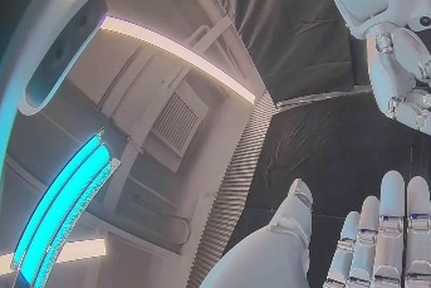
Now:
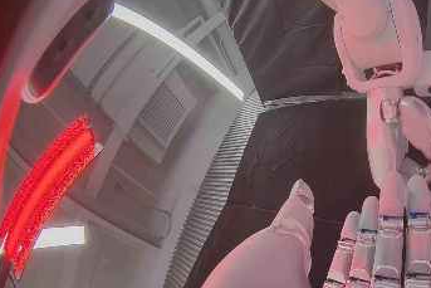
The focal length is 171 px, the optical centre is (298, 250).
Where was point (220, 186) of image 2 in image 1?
[238, 191]
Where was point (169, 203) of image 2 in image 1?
[187, 210]
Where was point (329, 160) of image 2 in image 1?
[347, 157]
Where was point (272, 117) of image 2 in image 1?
[285, 118]
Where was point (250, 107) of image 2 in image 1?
[262, 110]
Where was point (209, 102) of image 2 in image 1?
[221, 108]
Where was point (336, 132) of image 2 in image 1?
[352, 128]
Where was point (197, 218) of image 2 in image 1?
[216, 223]
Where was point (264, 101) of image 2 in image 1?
[276, 102]
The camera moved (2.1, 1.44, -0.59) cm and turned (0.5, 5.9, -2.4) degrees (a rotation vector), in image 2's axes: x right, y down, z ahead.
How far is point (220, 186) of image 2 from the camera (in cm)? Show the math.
In image 1: (238, 191)
Lens distortion: too large to triangulate
Depth by eye ≈ 123.1 cm
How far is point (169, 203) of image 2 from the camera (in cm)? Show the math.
In image 1: (187, 210)
Lens distortion: too large to triangulate
Depth by eye ≈ 145.8 cm
